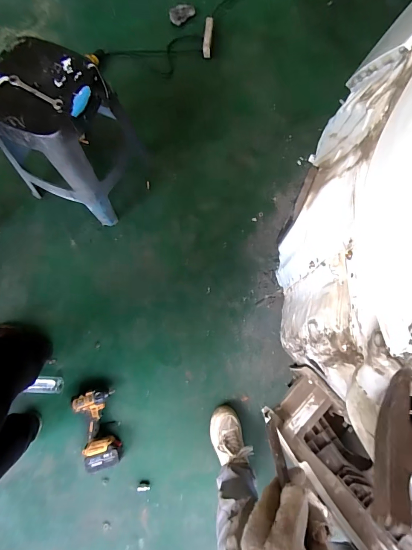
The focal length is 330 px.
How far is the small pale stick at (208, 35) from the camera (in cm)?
148.7
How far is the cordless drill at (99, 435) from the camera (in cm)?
109.5
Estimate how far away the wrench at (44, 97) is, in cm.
88.2
